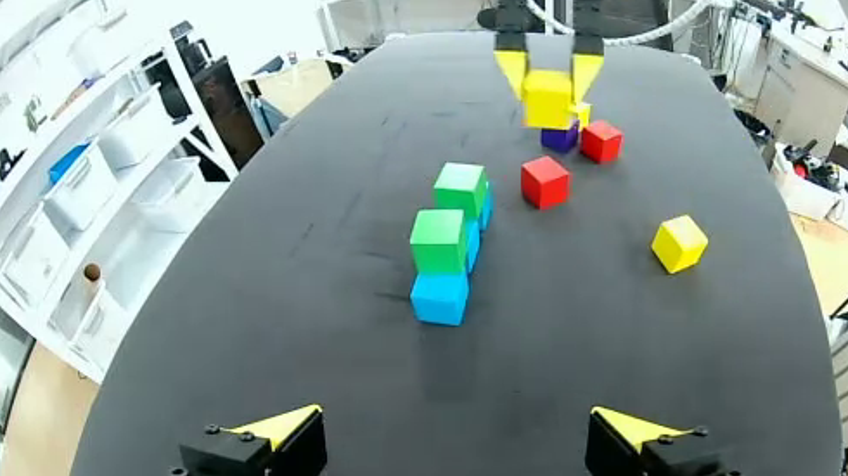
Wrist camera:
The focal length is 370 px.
**In 'from the camera, the blue cube near column 440, row 296 is on the ___ of the yellow cube near column 677, row 244', which option is correct, right or left?**
left

**In pixel coordinates with the origin at the top-left and y increasing downward, which has the larger y value: the yellow cube near column 677, row 244 or the purple cube near column 559, row 141?**
the yellow cube

**If the image centre were the origin and the x-axis pointed left, would the purple cube near column 559, row 141's x value be negative or positive?**
negative

**If this picture were rotated 180 degrees, would the yellow cube near column 677, row 244 end up to the right or left of the green cube near column 440, row 238?**
left

**Suppose the purple cube near column 559, row 141 and a cup placed at the exact middle of the image trade positions. Which way does the cup travel, right or left?**
right

**Ranking the objects by how close they appear to the image's bottom edge, closest first, does the blue cube near column 440, row 296 rank above the purple cube near column 559, row 141?**
yes

